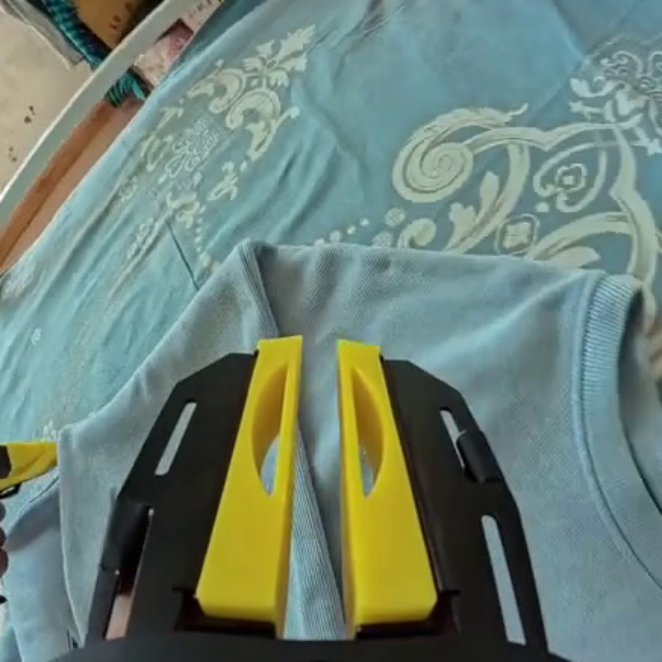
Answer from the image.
### Please estimate how far the spot at column 582, row 11 lies from the spot at column 18, row 302. Measure in centimetres. Leave out the unit.
84.3

### camera distance: the spot at column 18, row 302 less than the spot at column 212, row 484? (yes/no)
No

### Quick one: depth of the spot at column 220, row 582 (centimetres)? Leave out the unit.
5.8

### Looking at this photo, is the spot at column 582, row 11 farther from the camera than the spot at column 78, row 349? (yes/no)
No

